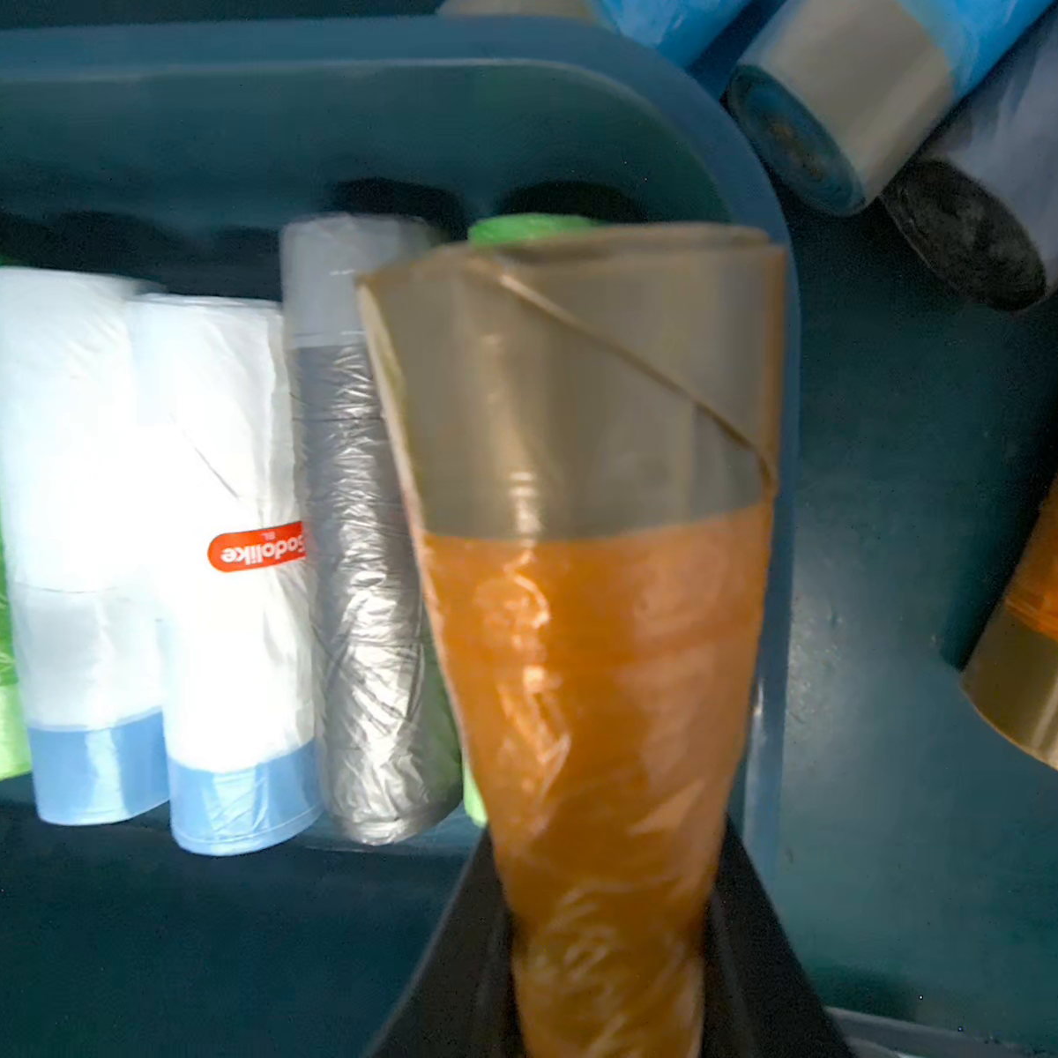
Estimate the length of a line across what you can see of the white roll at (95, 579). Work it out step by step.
True size ≈ 14.6 cm
Opposite edges: (57, 272), (125, 818)
Size in pixels = √((125 - 57)² + (818 - 272)²) = 550 px
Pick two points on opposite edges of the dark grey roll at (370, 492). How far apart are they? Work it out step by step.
True size ≈ 15.3 cm
Opposite edges: (358, 216), (386, 842)
Size in pixels = √((386 - 358)² + (842 - 216)²) = 627 px
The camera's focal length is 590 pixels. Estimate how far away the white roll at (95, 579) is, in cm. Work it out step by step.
Distance = focal length × true size / size in pixels = 590 × 14.6 / 550 = 15.7 cm
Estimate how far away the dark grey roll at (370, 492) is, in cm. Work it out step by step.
Distance = focal length × true size / size in pixels = 590 × 15.3 / 627 = 14.4 cm
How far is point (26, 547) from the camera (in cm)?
16.6
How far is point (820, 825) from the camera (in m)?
0.203
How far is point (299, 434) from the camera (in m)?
0.158
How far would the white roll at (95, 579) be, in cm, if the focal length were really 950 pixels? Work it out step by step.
Distance = focal length × true size / size in pixels = 950 × 14.6 / 550 = 25.2 cm
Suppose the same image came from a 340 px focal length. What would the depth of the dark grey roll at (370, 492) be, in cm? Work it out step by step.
Distance = focal length × true size / size in pixels = 340 × 15.3 / 627 = 8.3 cm
